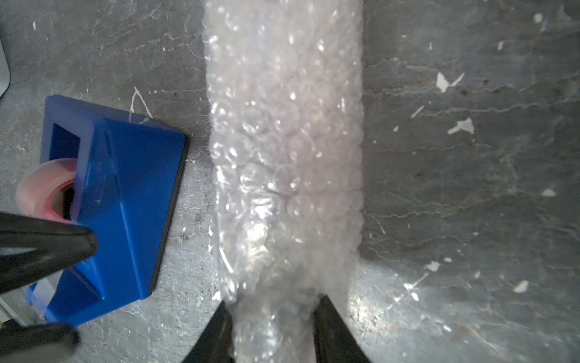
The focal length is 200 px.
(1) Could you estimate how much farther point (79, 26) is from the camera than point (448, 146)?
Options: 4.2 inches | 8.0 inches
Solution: 4.2 inches
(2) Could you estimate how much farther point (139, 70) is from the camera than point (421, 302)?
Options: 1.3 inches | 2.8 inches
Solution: 2.8 inches
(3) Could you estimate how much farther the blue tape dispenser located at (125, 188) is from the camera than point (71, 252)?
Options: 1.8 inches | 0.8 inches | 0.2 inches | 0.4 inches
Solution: 1.8 inches
